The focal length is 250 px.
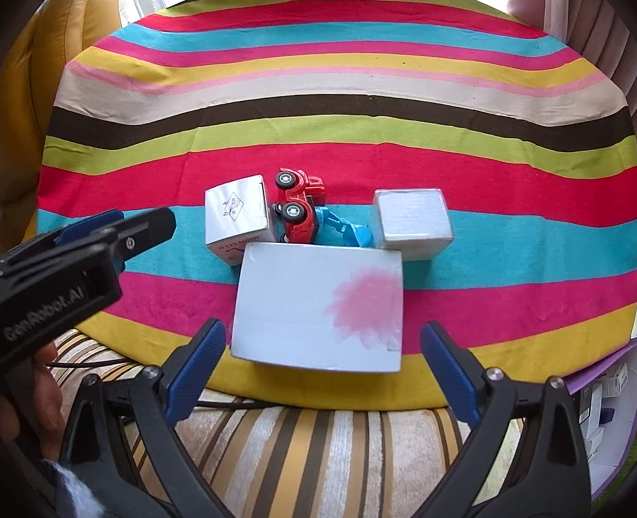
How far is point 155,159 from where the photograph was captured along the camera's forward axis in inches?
8.81

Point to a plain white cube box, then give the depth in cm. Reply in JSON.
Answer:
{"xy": [413, 223], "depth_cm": 12.9}

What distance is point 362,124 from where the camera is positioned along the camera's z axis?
0.701 ft

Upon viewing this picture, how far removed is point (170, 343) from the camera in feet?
0.51

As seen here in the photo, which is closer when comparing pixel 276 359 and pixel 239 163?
pixel 276 359

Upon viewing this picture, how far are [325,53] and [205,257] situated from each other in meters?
0.34

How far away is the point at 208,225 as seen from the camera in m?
0.14

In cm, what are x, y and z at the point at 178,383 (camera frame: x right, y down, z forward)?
(-4.6, 4.2, 6.6)

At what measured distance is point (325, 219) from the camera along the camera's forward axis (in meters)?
0.16

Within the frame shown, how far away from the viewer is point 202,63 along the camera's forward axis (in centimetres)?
28.8

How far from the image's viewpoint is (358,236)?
0.15 meters

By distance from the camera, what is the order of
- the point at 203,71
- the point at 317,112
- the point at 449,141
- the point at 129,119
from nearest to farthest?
the point at 449,141 → the point at 317,112 → the point at 129,119 → the point at 203,71

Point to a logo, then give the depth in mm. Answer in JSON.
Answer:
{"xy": [233, 205], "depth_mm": 139}

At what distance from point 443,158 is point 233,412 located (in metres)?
0.26

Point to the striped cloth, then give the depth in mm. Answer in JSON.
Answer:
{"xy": [320, 118], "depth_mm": 221}

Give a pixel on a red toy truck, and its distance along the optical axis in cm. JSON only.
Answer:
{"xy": [298, 208], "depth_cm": 14.2}

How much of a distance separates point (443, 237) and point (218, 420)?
175 millimetres

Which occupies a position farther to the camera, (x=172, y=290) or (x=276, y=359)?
(x=172, y=290)

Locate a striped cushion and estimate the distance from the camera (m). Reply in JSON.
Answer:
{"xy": [320, 451], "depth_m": 0.107}

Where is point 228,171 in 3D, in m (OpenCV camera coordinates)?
(-0.082, -0.078, 0.204)

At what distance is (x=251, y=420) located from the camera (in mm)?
129
